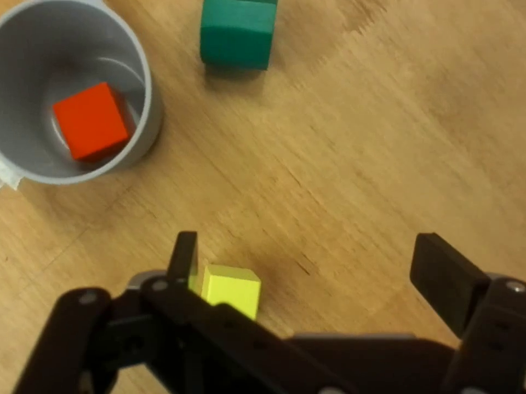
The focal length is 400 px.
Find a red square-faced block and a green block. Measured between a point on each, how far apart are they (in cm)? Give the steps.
Red square-faced block: pixel (89, 113), depth ≈ 21.2 cm
Green block: pixel (238, 21), depth ≈ 20.2 cm
Offset in the image plane ≈ 9.0 cm
Depth offset = 21.2 - 20.2 = 1.0 cm
Total distance = √(offset in the image plane² + depth offset²) = √(9.0² + 1.0²) = 9.1 cm
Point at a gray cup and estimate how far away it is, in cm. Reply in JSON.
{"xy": [60, 45], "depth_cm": 22.0}
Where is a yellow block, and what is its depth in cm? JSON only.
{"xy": [230, 283], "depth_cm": 21.4}
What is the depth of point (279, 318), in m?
0.25
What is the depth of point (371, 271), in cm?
24.2
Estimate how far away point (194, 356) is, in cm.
9.6
